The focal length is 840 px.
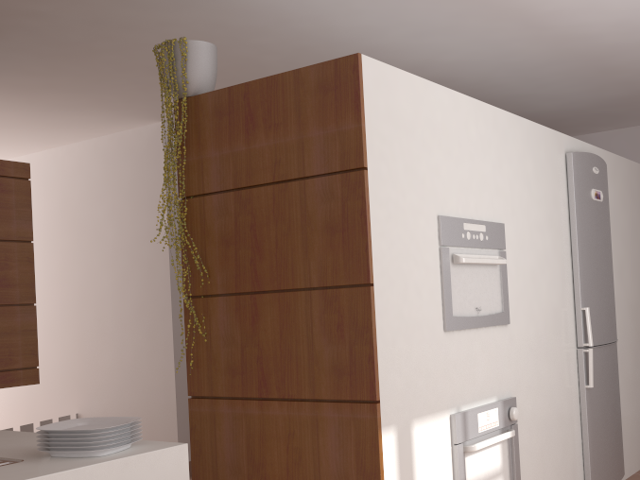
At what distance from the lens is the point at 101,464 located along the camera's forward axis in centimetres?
192

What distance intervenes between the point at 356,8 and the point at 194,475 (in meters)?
2.20

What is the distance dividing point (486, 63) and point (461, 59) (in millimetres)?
201

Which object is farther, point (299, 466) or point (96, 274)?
point (96, 274)

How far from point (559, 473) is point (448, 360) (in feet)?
4.23

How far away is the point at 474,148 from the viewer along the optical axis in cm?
361

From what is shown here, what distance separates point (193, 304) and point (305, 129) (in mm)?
852

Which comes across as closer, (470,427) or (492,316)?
(470,427)

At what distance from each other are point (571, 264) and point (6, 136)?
4.11 metres

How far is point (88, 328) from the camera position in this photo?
6372 millimetres

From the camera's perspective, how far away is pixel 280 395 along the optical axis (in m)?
3.07

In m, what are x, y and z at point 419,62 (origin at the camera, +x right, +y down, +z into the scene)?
(0.57, -1.01, 4.84)

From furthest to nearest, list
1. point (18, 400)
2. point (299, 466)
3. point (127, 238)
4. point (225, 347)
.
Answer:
1. point (18, 400)
2. point (127, 238)
3. point (225, 347)
4. point (299, 466)

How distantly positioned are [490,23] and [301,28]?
94cm

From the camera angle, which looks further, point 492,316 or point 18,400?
point 18,400

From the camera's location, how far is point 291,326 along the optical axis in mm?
3050

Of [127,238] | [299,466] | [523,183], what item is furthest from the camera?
[127,238]

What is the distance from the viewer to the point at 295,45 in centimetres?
442

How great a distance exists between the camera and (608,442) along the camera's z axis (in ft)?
14.9

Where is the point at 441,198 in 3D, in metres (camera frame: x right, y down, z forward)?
(0.48, -0.16, 3.32)

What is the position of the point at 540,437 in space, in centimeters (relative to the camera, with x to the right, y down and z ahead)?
(105, 94, 395)

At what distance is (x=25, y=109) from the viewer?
5435mm

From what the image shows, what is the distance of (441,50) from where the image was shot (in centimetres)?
463
